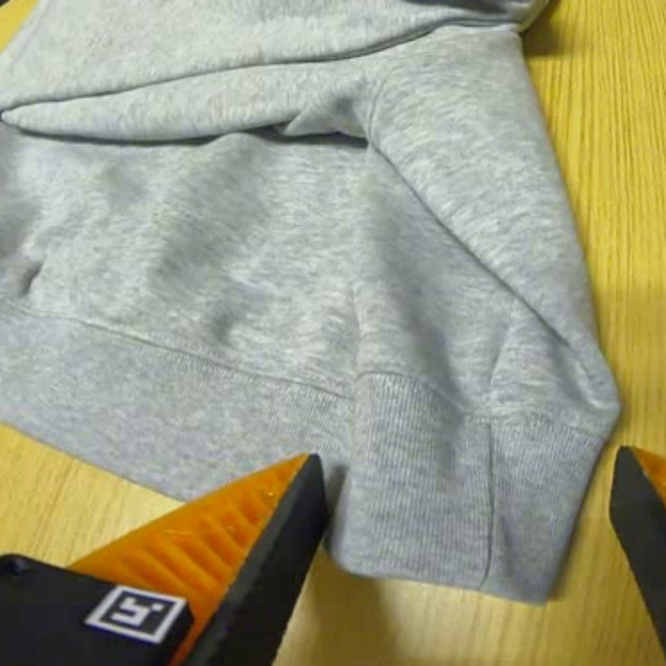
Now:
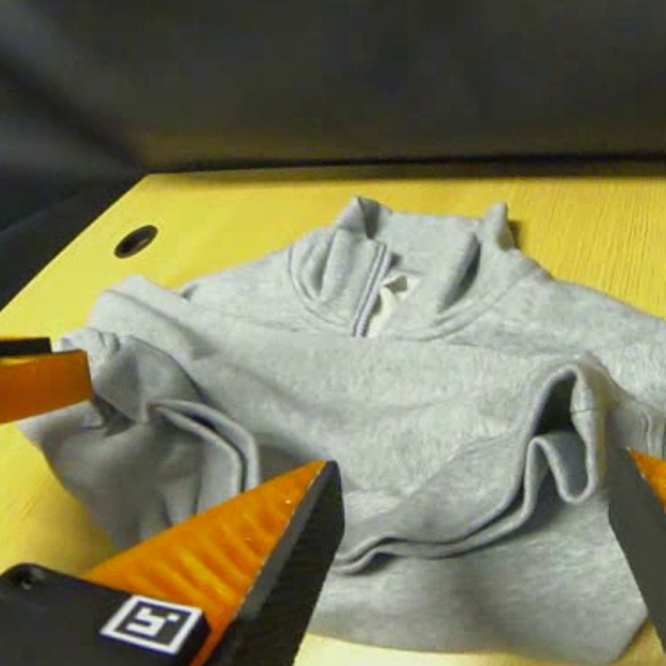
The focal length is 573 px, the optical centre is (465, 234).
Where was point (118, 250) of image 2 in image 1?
out of view
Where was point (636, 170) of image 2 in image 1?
out of view
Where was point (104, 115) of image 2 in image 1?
out of view
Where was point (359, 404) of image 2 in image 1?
out of view
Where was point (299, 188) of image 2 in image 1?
out of view
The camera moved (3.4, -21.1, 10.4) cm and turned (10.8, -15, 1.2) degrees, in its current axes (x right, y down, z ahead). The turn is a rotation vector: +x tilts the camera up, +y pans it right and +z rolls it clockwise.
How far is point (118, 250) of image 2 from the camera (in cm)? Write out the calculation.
In image 1: out of view, so can't triangulate
Depth ≈ 50.0 cm
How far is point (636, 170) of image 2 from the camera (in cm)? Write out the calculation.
In image 1: out of view, so can't triangulate
Depth ≈ 40.6 cm
